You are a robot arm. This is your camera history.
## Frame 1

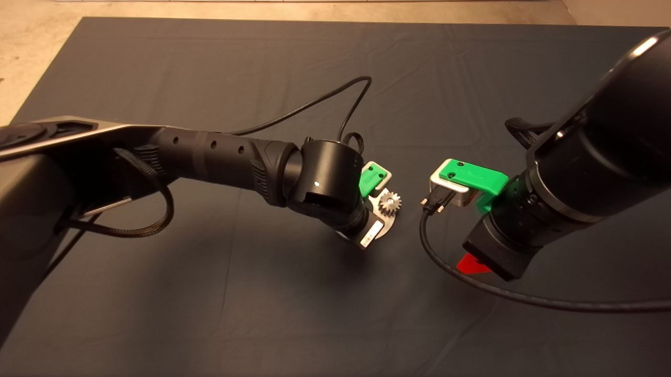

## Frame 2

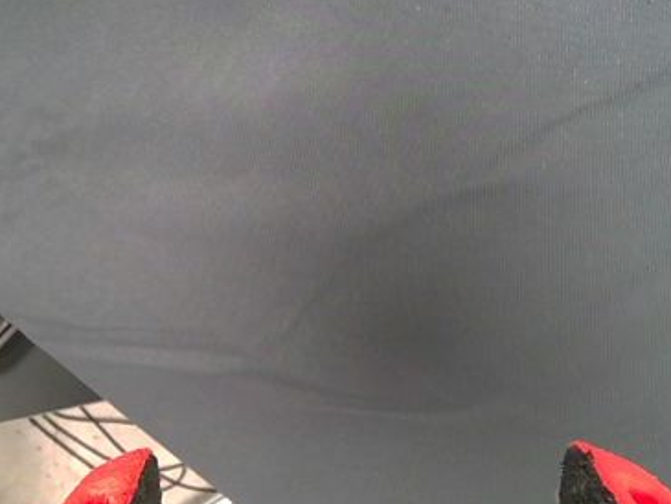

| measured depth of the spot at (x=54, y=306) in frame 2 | 0.273 m |
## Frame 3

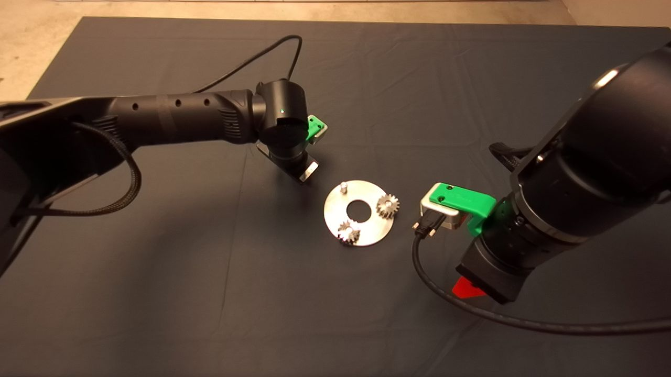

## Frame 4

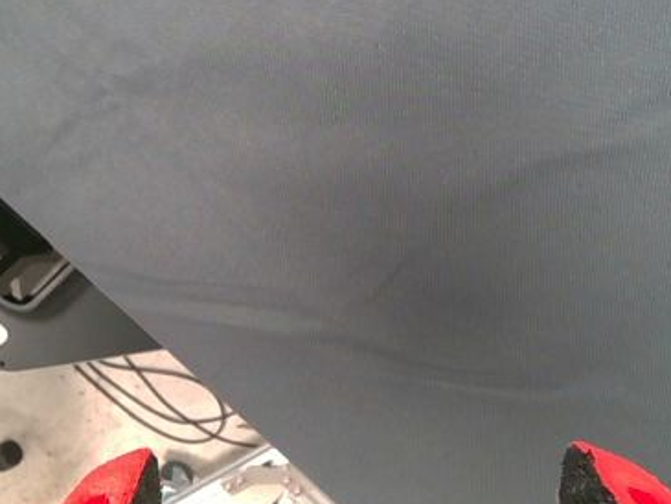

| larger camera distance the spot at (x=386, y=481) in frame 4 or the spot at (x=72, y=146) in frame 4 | The spot at (x=386, y=481) in frame 4 |
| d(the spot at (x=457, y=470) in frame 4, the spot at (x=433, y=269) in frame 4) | 0.093 m |
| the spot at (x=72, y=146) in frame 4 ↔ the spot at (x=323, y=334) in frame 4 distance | 0.113 m |
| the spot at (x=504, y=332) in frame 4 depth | 0.262 m |
